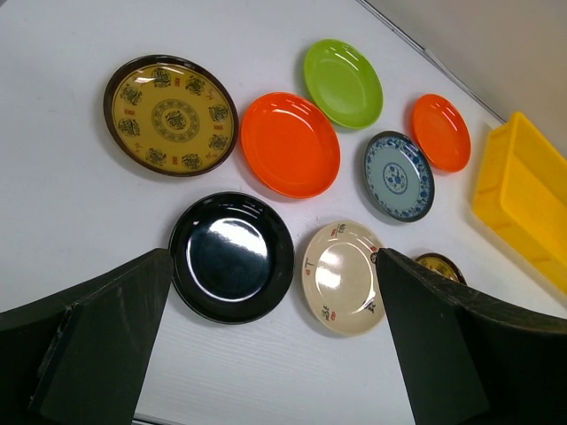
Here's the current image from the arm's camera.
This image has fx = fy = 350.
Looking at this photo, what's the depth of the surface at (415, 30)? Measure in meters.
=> 0.666
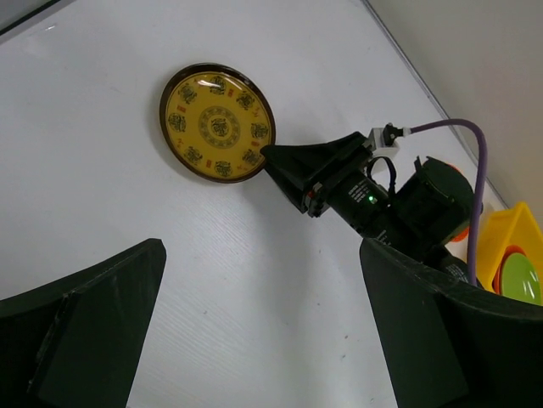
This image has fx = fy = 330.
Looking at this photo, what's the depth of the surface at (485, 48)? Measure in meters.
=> 0.571
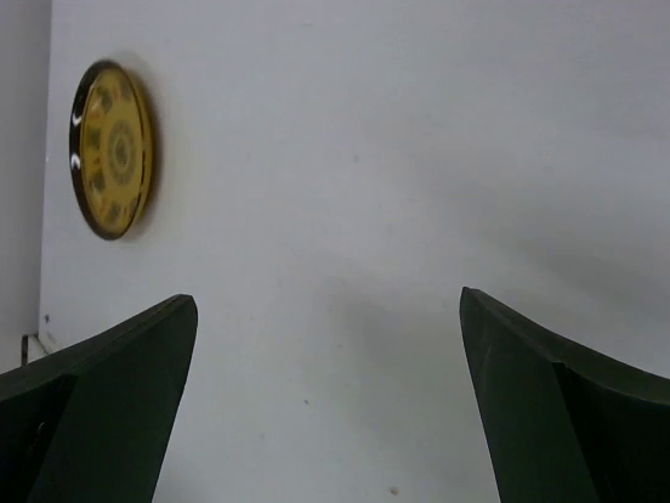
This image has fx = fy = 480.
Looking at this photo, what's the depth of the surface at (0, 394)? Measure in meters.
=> 0.076
